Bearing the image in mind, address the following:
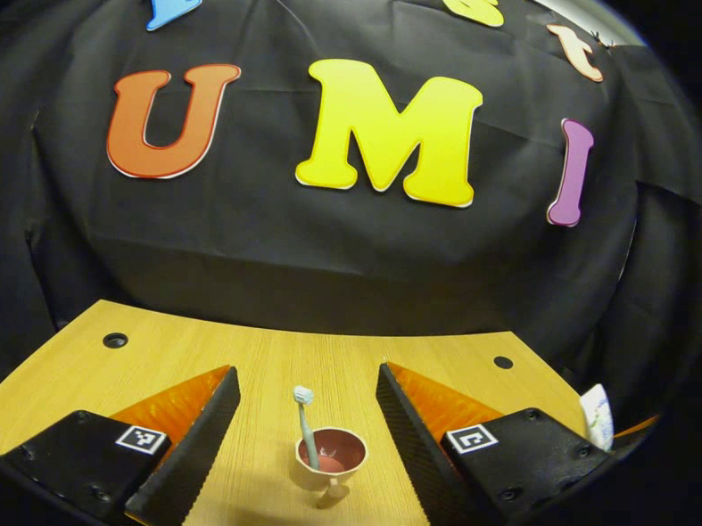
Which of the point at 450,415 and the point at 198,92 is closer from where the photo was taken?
the point at 450,415

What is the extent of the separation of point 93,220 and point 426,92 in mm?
746

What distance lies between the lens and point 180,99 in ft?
1.30

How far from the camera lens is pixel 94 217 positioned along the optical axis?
1.329 ft

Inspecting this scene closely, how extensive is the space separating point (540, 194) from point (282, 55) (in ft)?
2.10

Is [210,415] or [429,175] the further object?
[429,175]

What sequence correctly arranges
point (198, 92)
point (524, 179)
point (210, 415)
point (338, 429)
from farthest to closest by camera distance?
point (524, 179) → point (198, 92) → point (338, 429) → point (210, 415)

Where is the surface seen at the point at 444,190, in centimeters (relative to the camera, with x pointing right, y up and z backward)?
(18.0, 15.2, -50.2)

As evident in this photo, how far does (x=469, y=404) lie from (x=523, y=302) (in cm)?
64.4

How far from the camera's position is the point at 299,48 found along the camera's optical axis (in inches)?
15.92

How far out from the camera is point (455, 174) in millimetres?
497

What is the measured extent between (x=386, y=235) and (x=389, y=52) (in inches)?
17.06

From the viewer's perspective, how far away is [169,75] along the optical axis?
373 mm

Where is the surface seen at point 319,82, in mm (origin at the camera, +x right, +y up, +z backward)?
(-46, 379, -428)

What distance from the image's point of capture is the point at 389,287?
55.8 cm

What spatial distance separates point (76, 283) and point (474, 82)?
104.8 cm

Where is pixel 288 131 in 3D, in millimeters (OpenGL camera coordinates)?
(-105, 266, -449)

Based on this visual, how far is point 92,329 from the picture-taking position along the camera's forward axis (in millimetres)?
367

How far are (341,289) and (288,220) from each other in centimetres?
17.8

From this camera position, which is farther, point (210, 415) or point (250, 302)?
point (250, 302)

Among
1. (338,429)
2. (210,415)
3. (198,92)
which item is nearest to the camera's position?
(210,415)

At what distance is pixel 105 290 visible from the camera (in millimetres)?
478

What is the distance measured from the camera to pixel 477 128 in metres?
0.48
